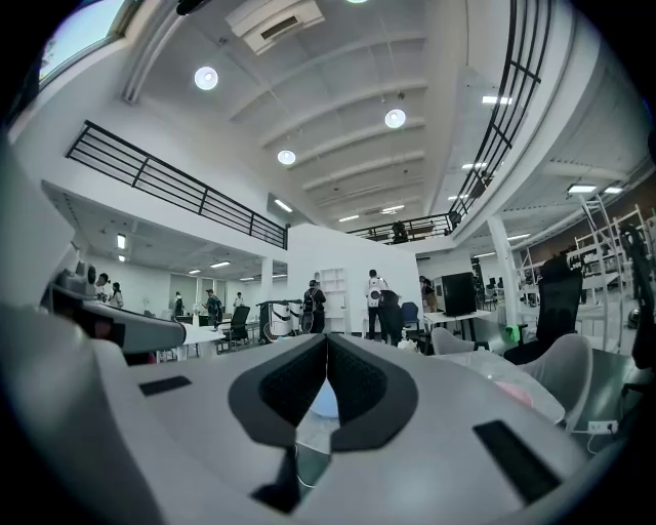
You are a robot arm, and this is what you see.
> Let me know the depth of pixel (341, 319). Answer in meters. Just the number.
4.08
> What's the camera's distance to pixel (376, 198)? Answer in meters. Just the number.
7.24
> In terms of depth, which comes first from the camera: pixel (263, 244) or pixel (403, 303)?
pixel (403, 303)
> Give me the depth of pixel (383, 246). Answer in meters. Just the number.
4.04
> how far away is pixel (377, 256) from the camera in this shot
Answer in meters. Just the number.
4.03
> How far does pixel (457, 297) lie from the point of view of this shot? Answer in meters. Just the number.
1.40
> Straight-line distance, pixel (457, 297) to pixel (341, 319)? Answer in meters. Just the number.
3.14
